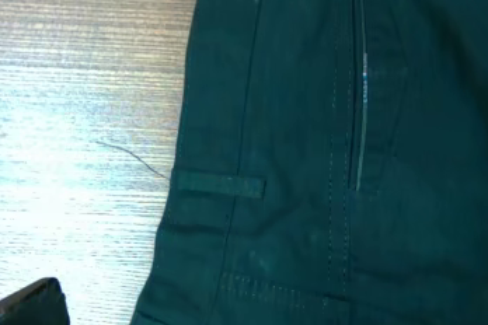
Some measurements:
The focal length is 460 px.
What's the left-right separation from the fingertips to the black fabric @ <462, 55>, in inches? right by 4.0
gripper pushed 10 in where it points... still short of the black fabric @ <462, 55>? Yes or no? no
